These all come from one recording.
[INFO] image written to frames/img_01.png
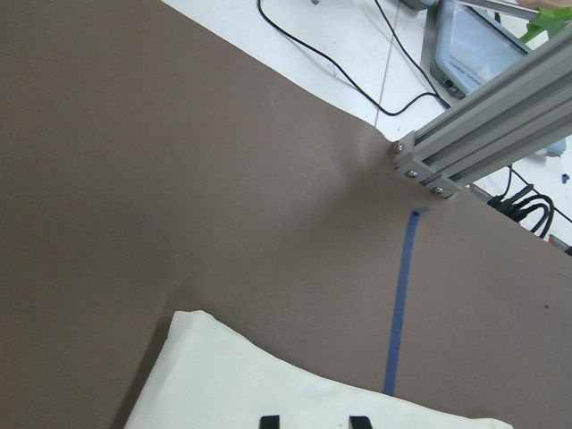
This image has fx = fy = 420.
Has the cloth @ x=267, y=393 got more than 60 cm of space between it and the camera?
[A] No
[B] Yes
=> [A] No
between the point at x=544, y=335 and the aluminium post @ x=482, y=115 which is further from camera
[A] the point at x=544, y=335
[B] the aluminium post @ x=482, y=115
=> [A] the point at x=544, y=335
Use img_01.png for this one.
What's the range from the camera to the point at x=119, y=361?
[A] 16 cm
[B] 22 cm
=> [B] 22 cm
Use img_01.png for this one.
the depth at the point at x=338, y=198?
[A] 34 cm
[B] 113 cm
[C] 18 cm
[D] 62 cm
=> [A] 34 cm
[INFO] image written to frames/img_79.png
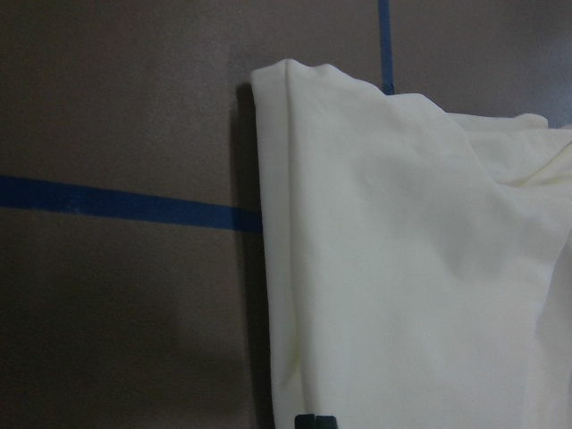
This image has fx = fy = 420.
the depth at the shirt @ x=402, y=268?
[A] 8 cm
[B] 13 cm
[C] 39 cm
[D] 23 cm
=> [D] 23 cm
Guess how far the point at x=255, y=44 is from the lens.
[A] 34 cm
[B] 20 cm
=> [B] 20 cm
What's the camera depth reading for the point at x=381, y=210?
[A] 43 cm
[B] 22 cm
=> [B] 22 cm
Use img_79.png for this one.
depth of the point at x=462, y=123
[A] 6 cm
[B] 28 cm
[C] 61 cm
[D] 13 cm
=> [B] 28 cm
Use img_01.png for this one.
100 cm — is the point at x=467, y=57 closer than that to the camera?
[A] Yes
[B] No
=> [A] Yes
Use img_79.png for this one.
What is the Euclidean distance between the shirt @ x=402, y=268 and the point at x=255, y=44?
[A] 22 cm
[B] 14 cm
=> [B] 14 cm
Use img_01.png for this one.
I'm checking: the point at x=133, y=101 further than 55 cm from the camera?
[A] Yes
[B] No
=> [B] No
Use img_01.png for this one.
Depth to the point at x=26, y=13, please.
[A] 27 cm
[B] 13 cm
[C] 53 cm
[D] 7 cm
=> [A] 27 cm
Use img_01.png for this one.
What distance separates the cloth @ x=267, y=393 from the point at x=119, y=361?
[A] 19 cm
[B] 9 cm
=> [B] 9 cm
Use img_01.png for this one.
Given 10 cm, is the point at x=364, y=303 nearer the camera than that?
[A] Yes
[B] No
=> [B] No
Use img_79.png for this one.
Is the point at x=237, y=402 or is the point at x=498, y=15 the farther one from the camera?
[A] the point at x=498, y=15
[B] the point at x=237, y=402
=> [A] the point at x=498, y=15
